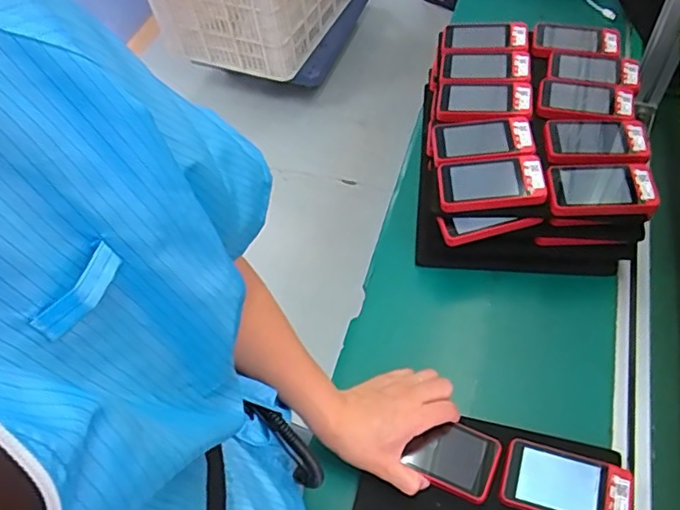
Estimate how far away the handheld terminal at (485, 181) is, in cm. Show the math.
Edge pixels: (437, 188), (545, 179)
Physical size: about 12.6 cm
Size in the image = sqrt((545 - 437)^2 + (188 - 179)^2) = 108 px
Focal length: about 570 px
Distance = focal length * physical size / size in the image = 570 * 12.6 / 108 = 66.5 cm
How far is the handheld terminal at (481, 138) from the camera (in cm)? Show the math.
Edge pixels: (428, 144), (532, 134)
Physical size: about 12.9 cm
Size in the image = sqrt((532 - 428)^2 + (144 - 134)^2) = 104 px
Distance = focal length * physical size / size in the image = 570 * 12.9 / 104 = 70.7 cm
